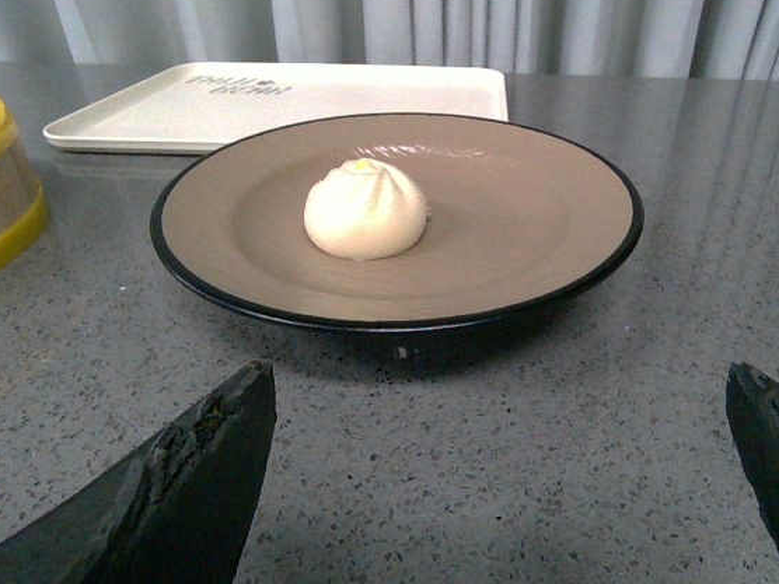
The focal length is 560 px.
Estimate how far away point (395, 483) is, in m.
0.182
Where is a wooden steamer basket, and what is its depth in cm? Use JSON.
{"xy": [20, 206], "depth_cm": 31.2}
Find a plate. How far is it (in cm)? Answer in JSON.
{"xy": [534, 219], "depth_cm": 29.1}
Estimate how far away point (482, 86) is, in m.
0.628
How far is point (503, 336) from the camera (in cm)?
24.9
